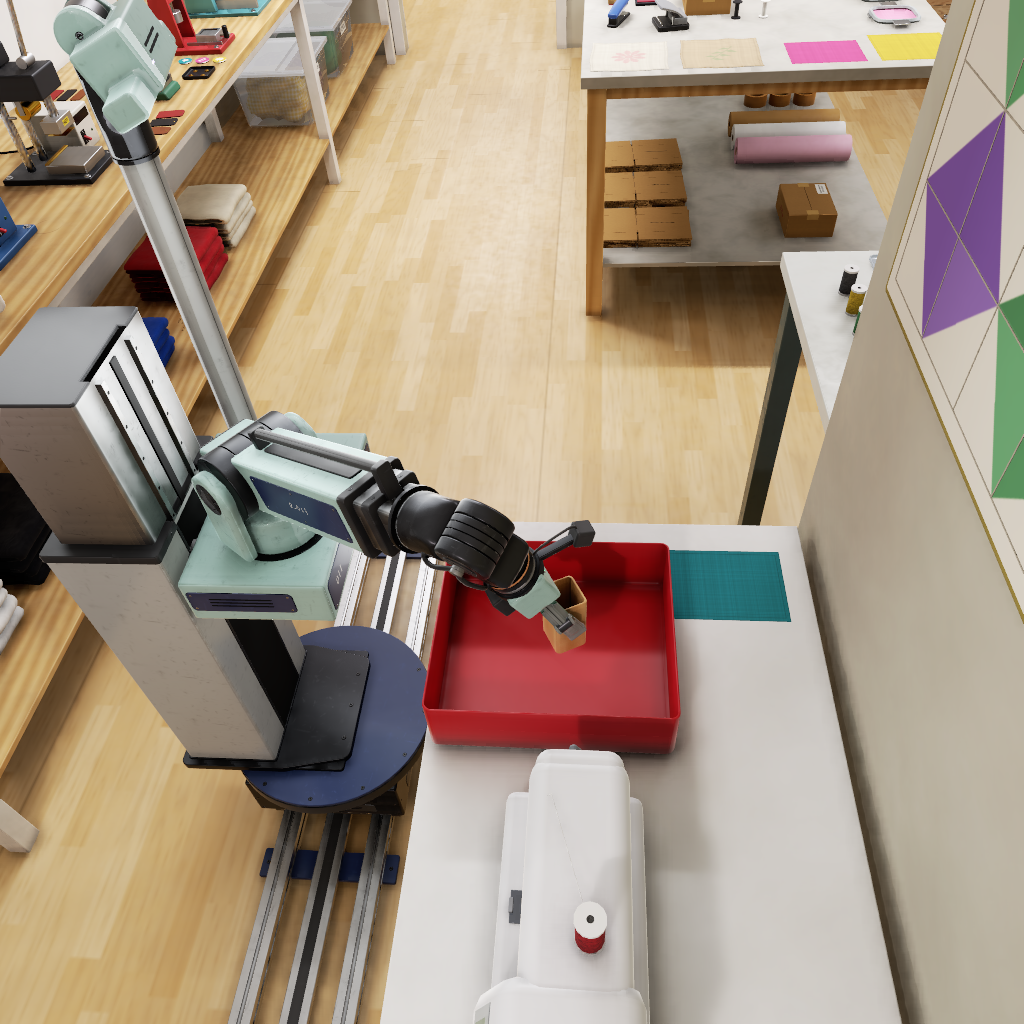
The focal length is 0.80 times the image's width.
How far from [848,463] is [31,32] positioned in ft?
9.68

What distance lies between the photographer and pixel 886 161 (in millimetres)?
3838

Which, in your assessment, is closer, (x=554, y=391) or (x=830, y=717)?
(x=830, y=717)

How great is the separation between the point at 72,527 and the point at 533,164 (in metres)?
3.39

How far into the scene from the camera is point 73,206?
2114 mm

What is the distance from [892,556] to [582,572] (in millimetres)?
474

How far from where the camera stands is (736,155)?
133.66 inches

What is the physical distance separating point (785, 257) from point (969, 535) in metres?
1.10

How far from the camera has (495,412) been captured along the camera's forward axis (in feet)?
9.14

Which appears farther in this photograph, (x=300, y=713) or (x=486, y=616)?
(x=300, y=713)

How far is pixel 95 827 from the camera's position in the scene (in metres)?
1.88

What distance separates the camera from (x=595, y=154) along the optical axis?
2.68 meters

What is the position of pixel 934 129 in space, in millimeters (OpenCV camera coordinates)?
(438, -396, 855)

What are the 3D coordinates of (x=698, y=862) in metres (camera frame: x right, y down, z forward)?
(0.234, 0.440, 1.035)

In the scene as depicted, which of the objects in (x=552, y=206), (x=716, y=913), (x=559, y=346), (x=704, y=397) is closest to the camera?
(x=716, y=913)

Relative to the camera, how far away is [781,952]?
0.96m

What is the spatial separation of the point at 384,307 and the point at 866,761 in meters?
2.63

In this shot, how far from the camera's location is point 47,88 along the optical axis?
6.854 feet

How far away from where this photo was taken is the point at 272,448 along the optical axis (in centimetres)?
115.5

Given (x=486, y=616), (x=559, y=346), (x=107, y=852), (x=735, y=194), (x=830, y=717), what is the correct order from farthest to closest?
(x=735, y=194)
(x=559, y=346)
(x=107, y=852)
(x=486, y=616)
(x=830, y=717)

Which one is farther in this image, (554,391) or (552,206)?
(552,206)

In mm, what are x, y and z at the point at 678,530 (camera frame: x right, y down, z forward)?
(284, 32, 1409)

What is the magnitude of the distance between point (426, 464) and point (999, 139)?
2049 millimetres
